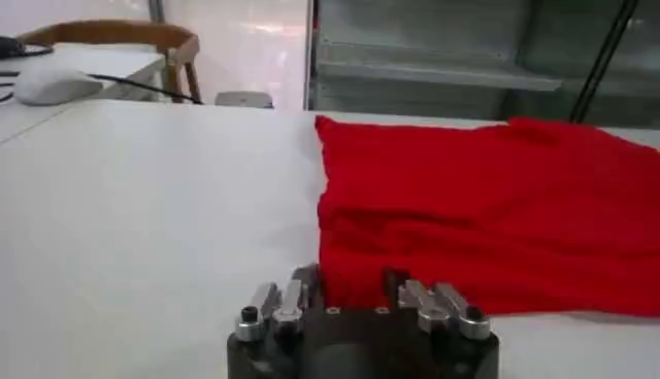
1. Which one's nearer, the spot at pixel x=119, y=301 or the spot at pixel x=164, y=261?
The spot at pixel x=119, y=301
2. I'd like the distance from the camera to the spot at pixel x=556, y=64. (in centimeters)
129.3 cm
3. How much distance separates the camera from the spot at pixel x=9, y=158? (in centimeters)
33.2 cm
